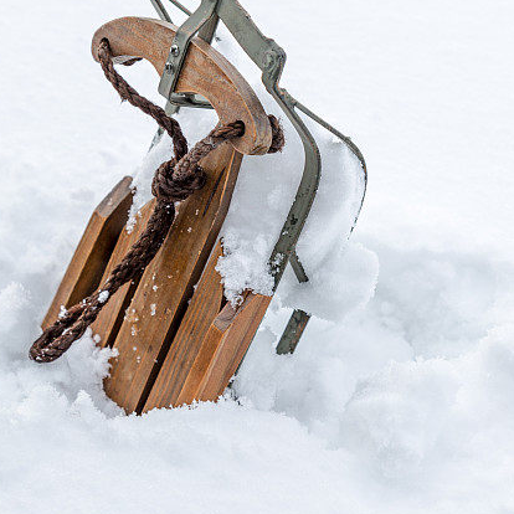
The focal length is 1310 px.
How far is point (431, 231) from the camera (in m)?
2.200
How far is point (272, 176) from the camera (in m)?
1.729
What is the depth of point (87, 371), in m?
1.807
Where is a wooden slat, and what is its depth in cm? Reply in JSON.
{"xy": [170, 283], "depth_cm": 176.0}
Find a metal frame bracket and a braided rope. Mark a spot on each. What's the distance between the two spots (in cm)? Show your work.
Metal frame bracket: pixel (271, 75), depth ≈ 161.1 cm
Braided rope: pixel (159, 220), depth ≈ 172.2 cm
Offset across the image ≈ 23.1 cm
Depth offset = 172.2 - 161.1 = 11.1 cm
Total distance = √(offset across the image² + depth offset²) = √(23.1² + 11.1²) = 25.6 cm
